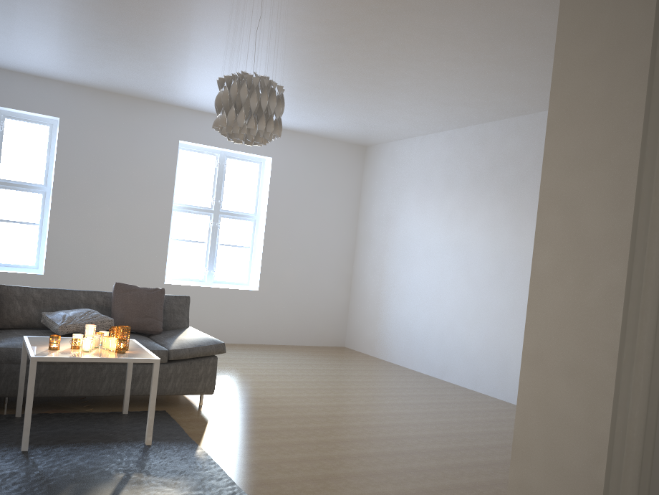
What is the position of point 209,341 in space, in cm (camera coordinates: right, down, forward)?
(-89, 70, 472)

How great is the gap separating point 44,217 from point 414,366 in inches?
177

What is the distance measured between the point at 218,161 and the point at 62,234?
2.07 m

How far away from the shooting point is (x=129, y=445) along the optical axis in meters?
3.61

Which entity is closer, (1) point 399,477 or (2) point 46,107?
(1) point 399,477

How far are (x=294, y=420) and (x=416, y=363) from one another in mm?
3057

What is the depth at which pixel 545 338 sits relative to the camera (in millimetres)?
802

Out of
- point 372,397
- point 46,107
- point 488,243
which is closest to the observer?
point 372,397

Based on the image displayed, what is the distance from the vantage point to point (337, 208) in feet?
28.4

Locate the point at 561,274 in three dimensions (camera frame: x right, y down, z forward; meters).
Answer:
(0.29, 0.03, 0.79)

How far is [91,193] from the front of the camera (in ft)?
23.5

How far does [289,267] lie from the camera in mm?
8355

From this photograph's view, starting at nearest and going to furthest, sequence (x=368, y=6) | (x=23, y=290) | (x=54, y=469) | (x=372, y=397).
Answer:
1. (x=54, y=469)
2. (x=368, y=6)
3. (x=23, y=290)
4. (x=372, y=397)

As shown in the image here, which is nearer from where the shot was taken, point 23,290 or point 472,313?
point 23,290

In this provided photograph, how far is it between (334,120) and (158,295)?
3.26 metres

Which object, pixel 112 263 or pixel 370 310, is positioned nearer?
pixel 112 263

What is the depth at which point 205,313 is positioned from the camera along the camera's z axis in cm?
784

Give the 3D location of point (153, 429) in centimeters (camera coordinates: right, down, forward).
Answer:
(-110, 114, 397)

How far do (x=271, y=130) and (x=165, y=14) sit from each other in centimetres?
197

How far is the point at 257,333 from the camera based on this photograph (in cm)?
817

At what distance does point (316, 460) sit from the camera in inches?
145

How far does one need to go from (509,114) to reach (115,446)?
4700 mm

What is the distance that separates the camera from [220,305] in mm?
7923
